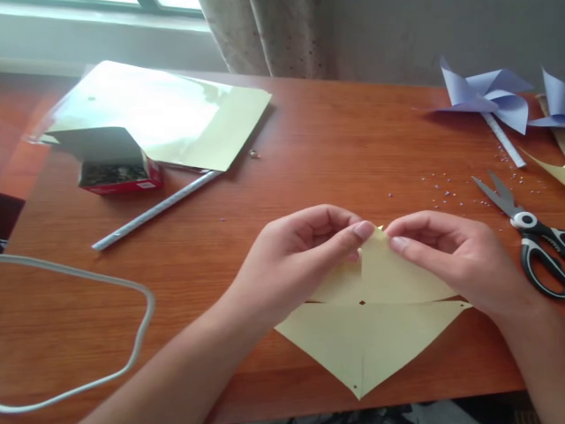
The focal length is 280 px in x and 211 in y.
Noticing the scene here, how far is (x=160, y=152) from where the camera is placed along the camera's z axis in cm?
35.0

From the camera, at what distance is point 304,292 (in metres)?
0.181

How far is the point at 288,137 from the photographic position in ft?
1.154

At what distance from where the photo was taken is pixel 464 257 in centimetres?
16.4

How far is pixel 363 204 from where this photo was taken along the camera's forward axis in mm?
298

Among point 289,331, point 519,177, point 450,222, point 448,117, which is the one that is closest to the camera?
point 450,222

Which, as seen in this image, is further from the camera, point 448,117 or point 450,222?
point 448,117

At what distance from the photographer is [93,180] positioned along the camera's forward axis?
1.103 feet

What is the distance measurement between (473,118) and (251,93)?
0.942 feet

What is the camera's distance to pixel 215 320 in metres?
0.188

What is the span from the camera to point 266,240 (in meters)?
0.199

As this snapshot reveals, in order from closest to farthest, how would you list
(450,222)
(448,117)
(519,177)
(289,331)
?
1. (450,222)
2. (289,331)
3. (519,177)
4. (448,117)

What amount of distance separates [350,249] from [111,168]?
0.881 ft

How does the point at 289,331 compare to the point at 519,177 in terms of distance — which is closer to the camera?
the point at 289,331

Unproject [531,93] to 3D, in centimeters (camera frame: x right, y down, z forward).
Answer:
(35.4, -23.6, 33.1)

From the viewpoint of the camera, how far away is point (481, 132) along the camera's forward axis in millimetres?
320

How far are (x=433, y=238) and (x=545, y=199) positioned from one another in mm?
197

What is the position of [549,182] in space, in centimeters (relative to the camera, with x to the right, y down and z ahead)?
(32.7, -5.2, 27.0)

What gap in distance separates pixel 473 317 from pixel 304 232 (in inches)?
8.13

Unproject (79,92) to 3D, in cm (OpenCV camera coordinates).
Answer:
(-20.1, -16.7, 39.4)

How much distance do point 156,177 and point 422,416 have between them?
0.422 metres

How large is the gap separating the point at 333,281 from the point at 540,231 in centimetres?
24.2
